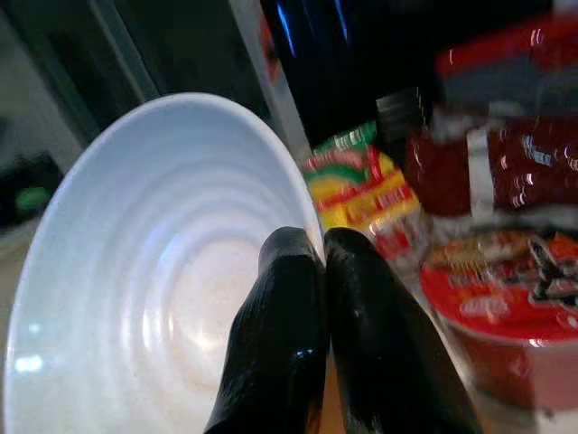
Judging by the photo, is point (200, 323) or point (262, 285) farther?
point (200, 323)

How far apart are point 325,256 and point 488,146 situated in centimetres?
25.5

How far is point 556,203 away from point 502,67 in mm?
131

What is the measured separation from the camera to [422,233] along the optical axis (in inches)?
12.63

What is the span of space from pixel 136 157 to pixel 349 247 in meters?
0.122

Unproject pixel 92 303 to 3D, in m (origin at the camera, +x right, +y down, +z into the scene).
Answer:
(-0.096, 0.044, 0.180)

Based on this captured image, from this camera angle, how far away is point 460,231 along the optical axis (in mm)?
312

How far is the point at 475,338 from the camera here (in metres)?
0.233

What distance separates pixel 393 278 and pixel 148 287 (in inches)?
5.61

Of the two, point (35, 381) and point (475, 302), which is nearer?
point (35, 381)

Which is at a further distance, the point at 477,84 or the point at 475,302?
the point at 477,84

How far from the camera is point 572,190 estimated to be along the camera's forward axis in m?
0.269

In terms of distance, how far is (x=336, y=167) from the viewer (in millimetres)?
409

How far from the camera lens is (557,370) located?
0.211 meters

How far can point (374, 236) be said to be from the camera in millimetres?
321

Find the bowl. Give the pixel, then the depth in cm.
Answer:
[135,271], 18.2 cm

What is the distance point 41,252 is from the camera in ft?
0.576

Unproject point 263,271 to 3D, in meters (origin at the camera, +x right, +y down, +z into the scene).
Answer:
(-0.006, 0.013, 0.080)
